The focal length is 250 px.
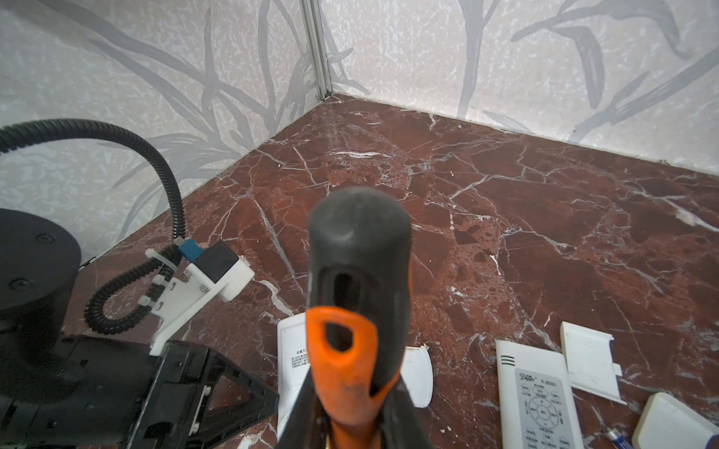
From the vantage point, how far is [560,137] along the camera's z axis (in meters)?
0.485

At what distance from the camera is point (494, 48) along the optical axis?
0.467 m

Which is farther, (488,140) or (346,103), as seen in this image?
(346,103)

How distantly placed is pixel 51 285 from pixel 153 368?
89 mm

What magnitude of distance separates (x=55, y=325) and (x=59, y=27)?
1.522ft

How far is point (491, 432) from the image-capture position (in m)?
0.219

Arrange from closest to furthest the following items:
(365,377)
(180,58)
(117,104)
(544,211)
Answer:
(365,377) < (544,211) < (117,104) < (180,58)

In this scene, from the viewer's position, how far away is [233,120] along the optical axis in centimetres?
57.8

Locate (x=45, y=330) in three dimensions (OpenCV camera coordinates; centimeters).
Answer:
(-15.1, 4.8, 11.6)

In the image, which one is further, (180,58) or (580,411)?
(180,58)

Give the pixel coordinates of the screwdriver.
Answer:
[359,253]

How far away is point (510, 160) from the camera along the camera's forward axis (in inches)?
17.19

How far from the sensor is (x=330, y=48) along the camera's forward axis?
2.179 feet

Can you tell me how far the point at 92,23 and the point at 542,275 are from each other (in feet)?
2.285

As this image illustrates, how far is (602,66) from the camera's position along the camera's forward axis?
404 millimetres

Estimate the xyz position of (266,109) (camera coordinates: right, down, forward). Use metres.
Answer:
(-0.235, -0.270, 0.632)

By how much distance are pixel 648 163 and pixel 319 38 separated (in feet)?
2.252

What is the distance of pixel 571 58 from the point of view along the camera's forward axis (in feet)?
1.370
